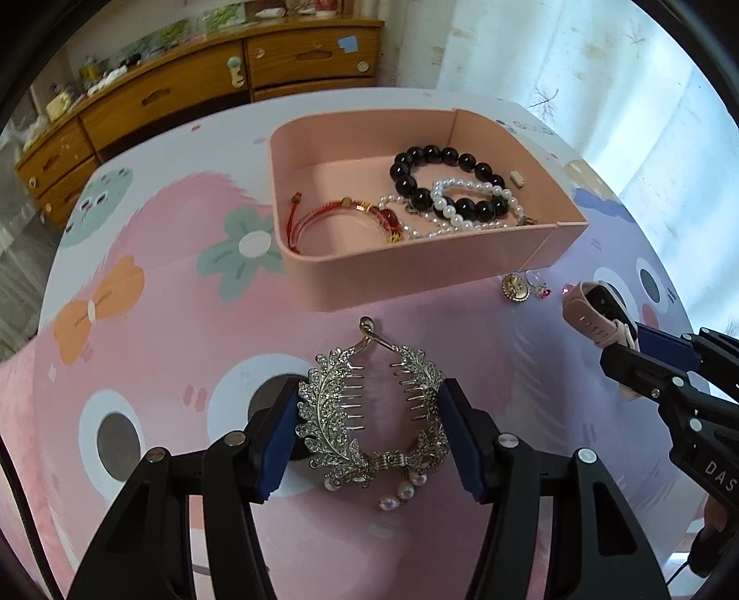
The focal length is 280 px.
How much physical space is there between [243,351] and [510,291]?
0.510 feet

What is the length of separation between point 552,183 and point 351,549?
0.24 meters

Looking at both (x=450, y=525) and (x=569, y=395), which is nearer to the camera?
(x=450, y=525)

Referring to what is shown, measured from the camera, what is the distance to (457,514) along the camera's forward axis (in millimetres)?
107

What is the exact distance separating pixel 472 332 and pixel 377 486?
0.308ft

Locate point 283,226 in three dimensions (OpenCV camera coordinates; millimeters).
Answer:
(-43, -44, 136)

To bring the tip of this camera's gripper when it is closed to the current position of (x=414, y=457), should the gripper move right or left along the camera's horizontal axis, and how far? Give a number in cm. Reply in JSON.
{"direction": "right", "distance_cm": 2.0}

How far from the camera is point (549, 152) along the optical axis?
266 millimetres

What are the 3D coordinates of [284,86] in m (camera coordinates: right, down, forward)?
(-0.219, -0.594, 0.542)

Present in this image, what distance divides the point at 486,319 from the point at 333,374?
0.09 meters

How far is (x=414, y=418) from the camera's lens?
0.13 m

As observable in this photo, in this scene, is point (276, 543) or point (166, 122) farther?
point (166, 122)

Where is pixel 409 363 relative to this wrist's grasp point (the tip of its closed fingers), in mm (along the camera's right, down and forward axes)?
(20, -11, 2)

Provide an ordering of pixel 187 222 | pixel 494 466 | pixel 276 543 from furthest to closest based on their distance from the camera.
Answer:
pixel 187 222, pixel 276 543, pixel 494 466

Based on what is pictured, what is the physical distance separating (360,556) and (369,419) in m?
0.07

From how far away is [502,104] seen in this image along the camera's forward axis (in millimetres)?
323

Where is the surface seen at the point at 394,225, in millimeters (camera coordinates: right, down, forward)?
(16, -52, 163)

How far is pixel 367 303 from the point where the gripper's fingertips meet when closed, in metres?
0.04

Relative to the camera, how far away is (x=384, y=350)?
0.14 m

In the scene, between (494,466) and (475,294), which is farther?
(475,294)

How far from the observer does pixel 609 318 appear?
117 millimetres

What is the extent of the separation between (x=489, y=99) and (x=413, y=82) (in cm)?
23.6

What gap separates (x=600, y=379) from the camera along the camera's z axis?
0.14m

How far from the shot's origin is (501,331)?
5.93 inches

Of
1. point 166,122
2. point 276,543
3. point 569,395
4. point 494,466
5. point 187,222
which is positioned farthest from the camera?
point 166,122

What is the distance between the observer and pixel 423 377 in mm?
129

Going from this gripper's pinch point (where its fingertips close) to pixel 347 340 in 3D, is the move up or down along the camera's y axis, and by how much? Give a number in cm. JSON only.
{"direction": "up", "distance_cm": 2.1}
